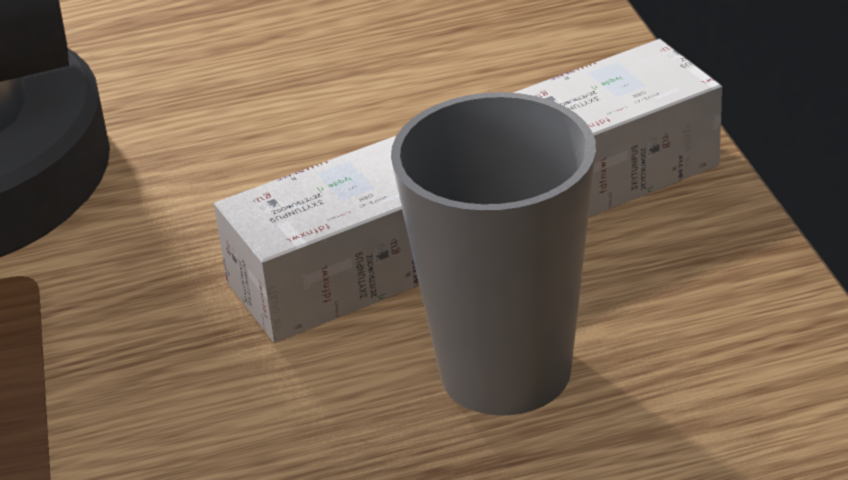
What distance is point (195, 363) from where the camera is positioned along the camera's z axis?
2.232 ft

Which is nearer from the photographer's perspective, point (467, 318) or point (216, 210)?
point (467, 318)

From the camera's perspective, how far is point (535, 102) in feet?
2.062

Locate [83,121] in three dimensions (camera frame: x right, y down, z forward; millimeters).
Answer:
(-134, -46, 749)

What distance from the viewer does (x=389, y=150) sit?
2.328 feet

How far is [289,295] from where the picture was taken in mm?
677

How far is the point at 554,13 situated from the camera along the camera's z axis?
85.3cm

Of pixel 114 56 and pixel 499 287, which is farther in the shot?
pixel 114 56

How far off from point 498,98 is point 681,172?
0.136 m

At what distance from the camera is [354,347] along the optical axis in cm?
68.1

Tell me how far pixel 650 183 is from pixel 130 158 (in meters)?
0.214

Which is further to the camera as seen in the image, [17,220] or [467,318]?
[17,220]

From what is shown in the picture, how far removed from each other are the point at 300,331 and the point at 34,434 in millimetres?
101

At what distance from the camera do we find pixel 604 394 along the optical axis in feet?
2.142

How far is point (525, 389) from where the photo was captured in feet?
2.100

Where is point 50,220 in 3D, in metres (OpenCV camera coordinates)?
(-0.145, -0.008, 0.740)
